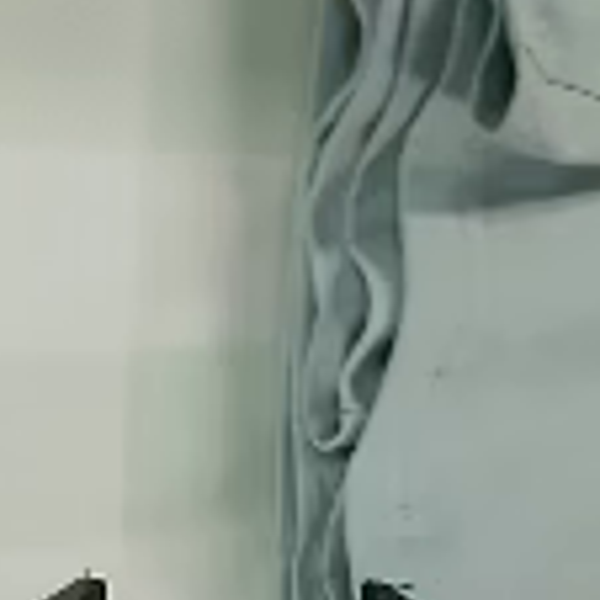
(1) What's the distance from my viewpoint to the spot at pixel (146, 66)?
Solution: roughly 25.2 cm
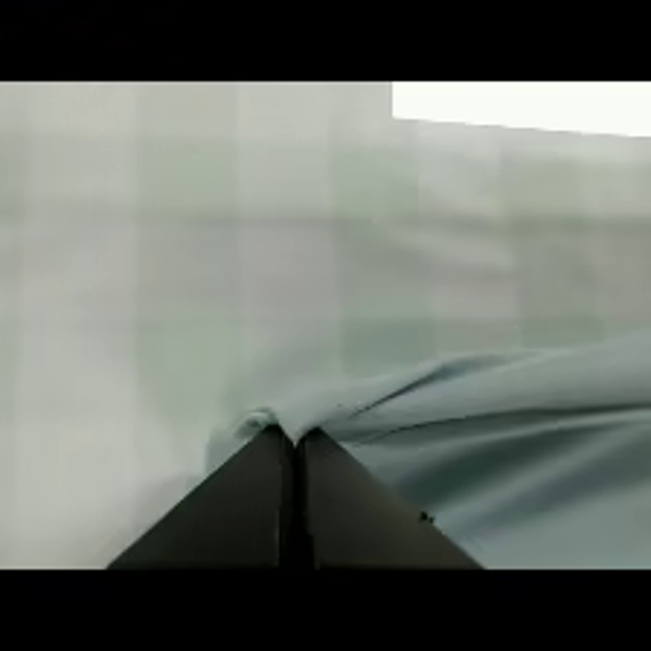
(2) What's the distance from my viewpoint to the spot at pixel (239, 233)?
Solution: roughly 27.1 cm
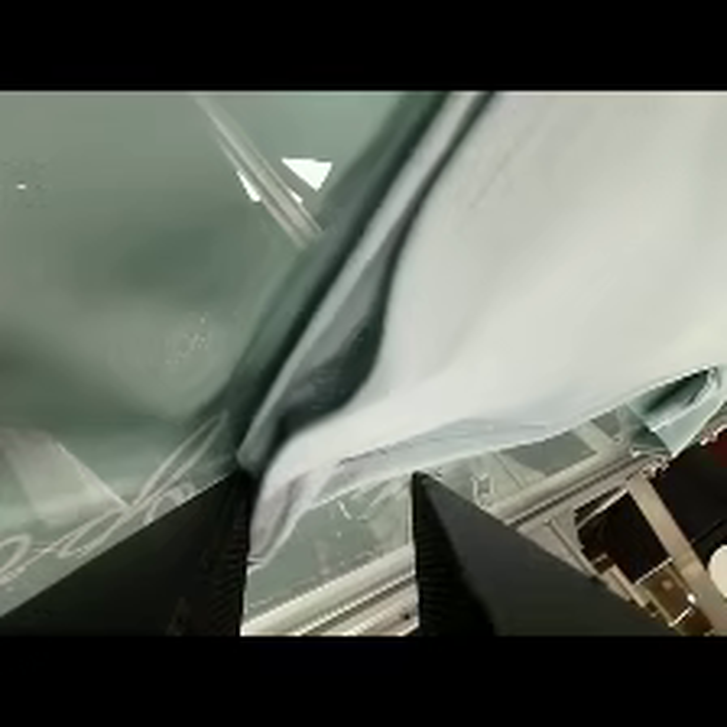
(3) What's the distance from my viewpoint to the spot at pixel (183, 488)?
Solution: roughly 16.7 cm
